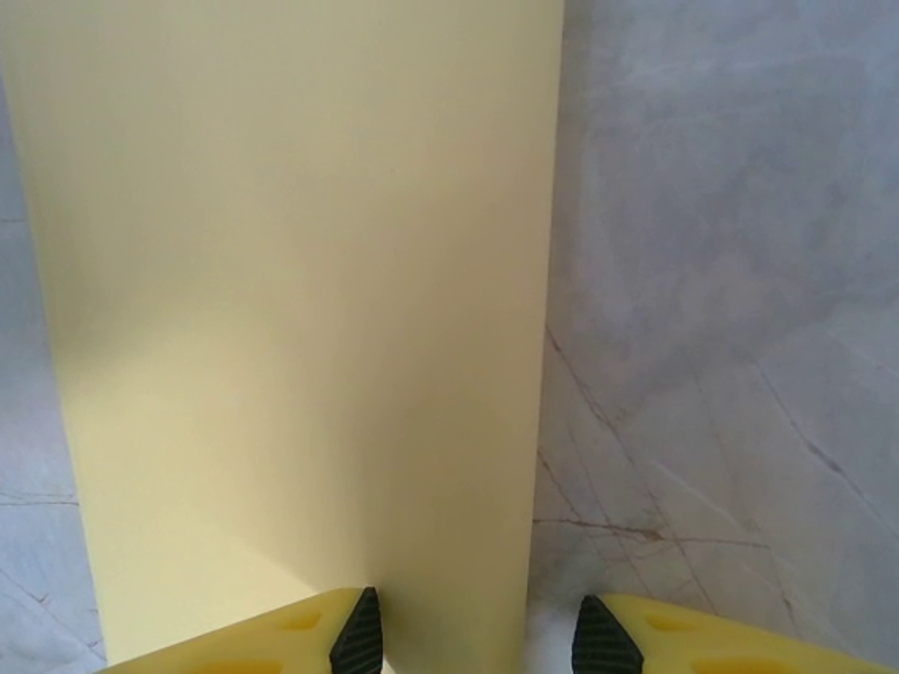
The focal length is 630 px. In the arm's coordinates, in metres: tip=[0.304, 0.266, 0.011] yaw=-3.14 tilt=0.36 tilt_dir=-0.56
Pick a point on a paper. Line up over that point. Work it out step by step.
Paper: at (294, 302)
Where the gripper would land: (490, 609)
Error right in the picture: about -0.029 m
Error up in the picture: about 0.046 m
Picture right, in the arm's axes = (cos(yaw), sin(yaw)) = (cos(-3.14), sin(-3.14)) = (-1.000, -0.002)
Picture up, in the arm's axes = (-sin(yaw), cos(yaw)) = (0.002, -1.000)
Move = error right * picture right + error up * picture up = -0.029 * (-1.000, -0.002) + 0.046 * (0.002, -1.000) = (0.029, -0.046) m
Goal = tip + move = (0.304, 0.266) + (0.029, -0.046) = (0.333, 0.220) m
Length of the move = sqrt(0.029^2 + (-0.046)^2) = 0.054 m
Lined up already (within 0.02 m)? 0.054 >= 0.02, so no
